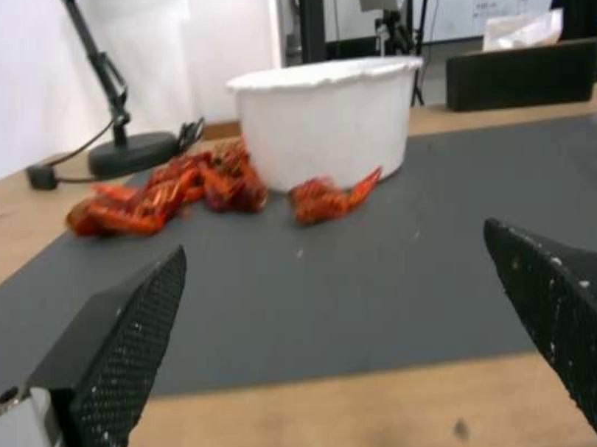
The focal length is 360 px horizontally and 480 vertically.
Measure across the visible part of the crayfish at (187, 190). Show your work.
Physical size ~ 18.1 cm
Edges: (66, 219), (257, 174)
Size in the image = sqrt((257 - 66)**2 + (219 - 174)**2) = 196 px
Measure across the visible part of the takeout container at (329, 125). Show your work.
Physical size ~ 17.8 cm
Edges: (243, 134), (408, 118)
Size in the image = sqrt((408 - 243)**2 + (134 - 118)**2) = 166 px
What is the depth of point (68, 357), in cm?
7.4
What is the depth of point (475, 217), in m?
0.292
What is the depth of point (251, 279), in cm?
25.3
